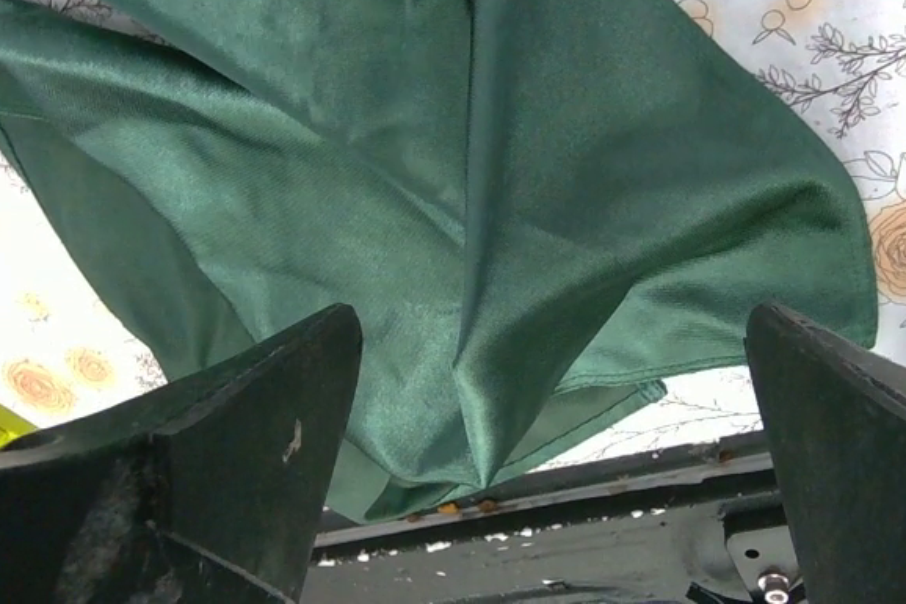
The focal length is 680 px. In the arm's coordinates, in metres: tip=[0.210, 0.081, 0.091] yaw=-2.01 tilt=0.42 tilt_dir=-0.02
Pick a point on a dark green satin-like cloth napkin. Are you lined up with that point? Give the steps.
Dark green satin-like cloth napkin: pixel (441, 137)
Spot straight below the gripper: (571, 262)
Error right in the picture ≈ -0.040 m
Error up in the picture ≈ 0.023 m
Picture right, in the arm's axes = (cos(yaw), sin(yaw)) = (cos(-2.01), sin(-2.01)) = (-0.425, -0.905)
Picture up, in the arm's axes = (-sin(yaw), cos(yaw)) = (0.905, -0.425)
Move = error right × picture right + error up × picture up = -0.040 × (-0.425, -0.905) + 0.023 × (0.905, -0.425) = (0.038, 0.026) m
New position = tip + move = (0.210, 0.081) + (0.038, 0.026) = (0.248, 0.107) m
Length of the move = √(0.038² + 0.026²) = 0.046 m
Lined up (within 0.02 m)? 0.046 ≥ 0.02, so no
